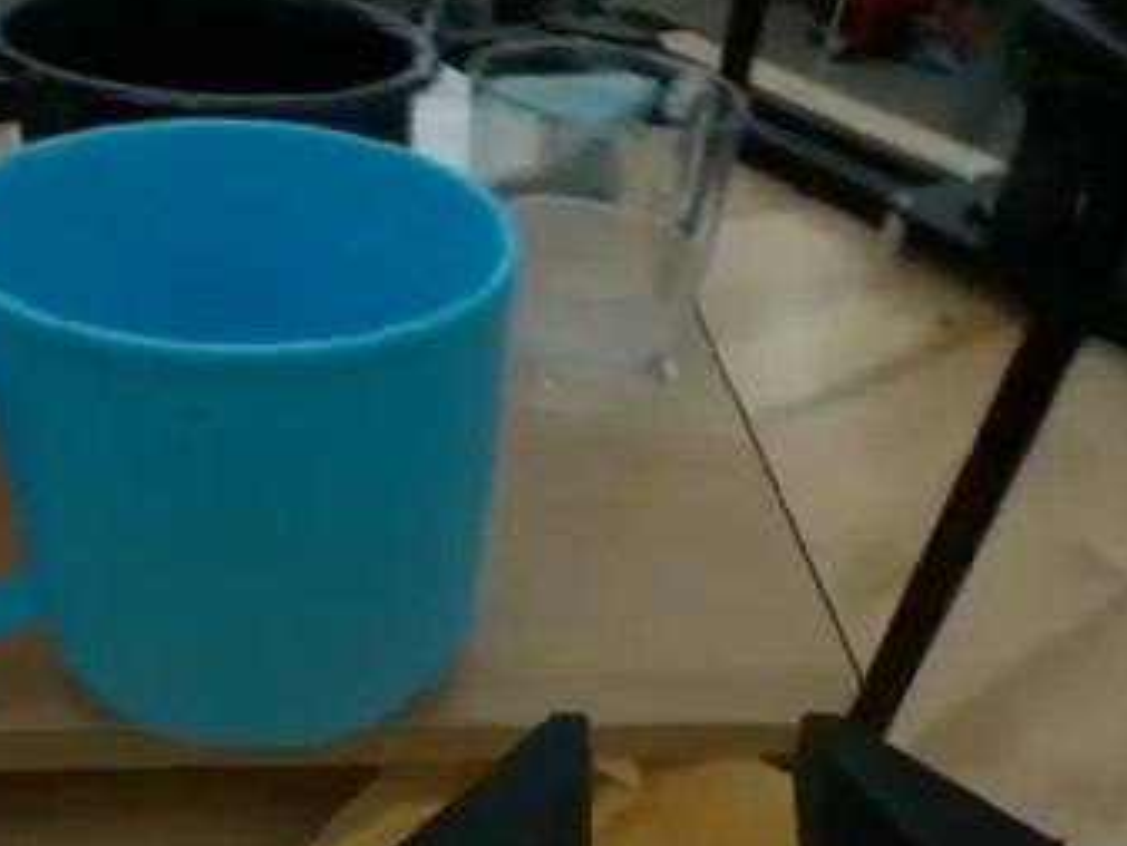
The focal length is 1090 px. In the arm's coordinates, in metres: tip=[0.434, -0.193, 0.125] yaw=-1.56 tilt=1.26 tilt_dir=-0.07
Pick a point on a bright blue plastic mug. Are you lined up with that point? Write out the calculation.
Bright blue plastic mug: pixel (225, 409)
Spot straight below the gripper: below the picture
Offset right in the picture ≈ -0.062 m
Offset up in the picture ≈ 0.059 m
Picture right, in the arm's axes = (cos(yaw), sin(yaw)) = (cos(-1.56), sin(-1.56)) = (0.011, -1.000)
Picture up, in the arm's axes = (-sin(yaw), cos(yaw)) = (1.000, 0.011)
Move = offset right × picture right + offset up × picture up = -0.062 × (0.011, -1.000) + 0.059 × (1.000, 0.011) = (0.058, 0.063) m
Target = tip + move = (0.434, -0.193) + (0.058, 0.063) = (0.492, -0.130) m
Distance to move = √(0.058² + 0.063²) = 0.086 m
Lined up (within 0.02 m)? 0.086 ≥ 0.02, so no
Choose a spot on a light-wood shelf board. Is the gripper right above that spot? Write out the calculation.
Light-wood shelf board: pixel (630, 560)
Spot straight below the gripper: below the picture
Offset right in the picture ≈ 0.014 m
Offset up in the picture ≈ 0.140 m
Picture right, in the arm's axes = (cos(yaw), sin(yaw)) = (cos(-1.56), sin(-1.56)) = (0.011, -1.000)
Picture up, in the arm's axes = (-sin(yaw), cos(yaw)) = (1.000, 0.011)
Move = offset right × picture right + offset up × picture up = 0.014 × (0.011, -1.000) + 0.140 × (1.000, 0.011) = (0.140, -0.012) m
Target = tip + move = (0.434, -0.193) + (0.140, -0.012) = (0.574, -0.205) m
Distance to move = √(0.140² + (-0.012)²) = 0.141 m
Lined up (within 0.02 m)? 0.141 ≥ 0.02, so no
